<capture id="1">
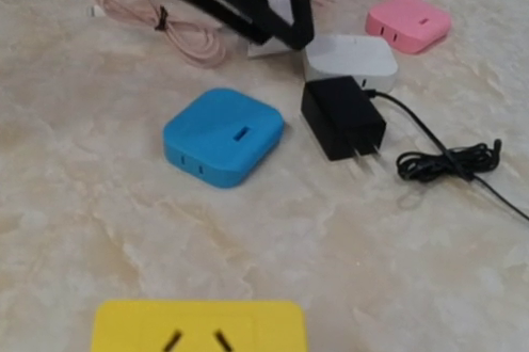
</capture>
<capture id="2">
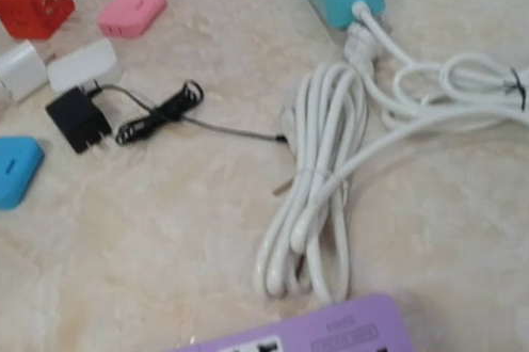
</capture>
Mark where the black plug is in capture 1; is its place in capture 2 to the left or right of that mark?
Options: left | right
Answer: left
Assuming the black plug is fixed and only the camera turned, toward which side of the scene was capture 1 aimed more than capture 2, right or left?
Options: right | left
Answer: left
